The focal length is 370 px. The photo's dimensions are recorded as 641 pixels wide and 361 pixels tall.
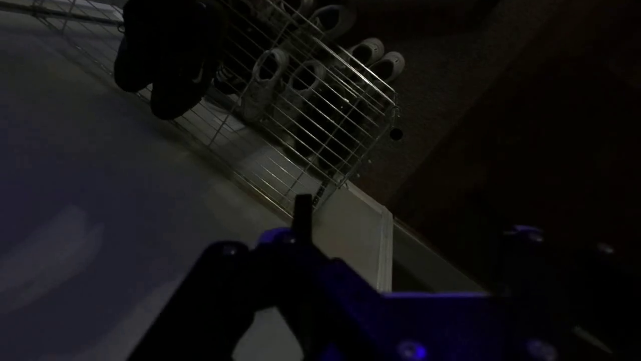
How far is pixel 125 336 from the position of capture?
23.0 cm

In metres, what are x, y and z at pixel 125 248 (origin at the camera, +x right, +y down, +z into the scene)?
(-0.150, 0.050, 0.280)

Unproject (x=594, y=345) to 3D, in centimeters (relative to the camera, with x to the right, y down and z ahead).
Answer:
(6.1, 3.7, 8.3)

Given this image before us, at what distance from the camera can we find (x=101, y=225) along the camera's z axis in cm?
28.2

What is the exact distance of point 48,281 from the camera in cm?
22.9

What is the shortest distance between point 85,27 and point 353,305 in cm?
57.6

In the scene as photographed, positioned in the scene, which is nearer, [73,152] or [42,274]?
[42,274]

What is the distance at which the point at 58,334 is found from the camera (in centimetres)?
21.0

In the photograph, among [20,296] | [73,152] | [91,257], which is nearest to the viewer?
[20,296]

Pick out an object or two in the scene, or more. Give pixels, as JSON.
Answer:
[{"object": "wire rack", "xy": [320, 126]}, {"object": "wall", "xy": [140, 185]}]

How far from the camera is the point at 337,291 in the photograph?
8.9 centimetres

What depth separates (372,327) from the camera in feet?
0.25

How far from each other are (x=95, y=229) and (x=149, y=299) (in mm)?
69

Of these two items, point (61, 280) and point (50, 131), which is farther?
point (50, 131)

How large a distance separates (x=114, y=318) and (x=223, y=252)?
0.571 ft

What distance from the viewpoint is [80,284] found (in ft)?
0.79

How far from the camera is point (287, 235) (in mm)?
123

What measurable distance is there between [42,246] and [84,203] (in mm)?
53
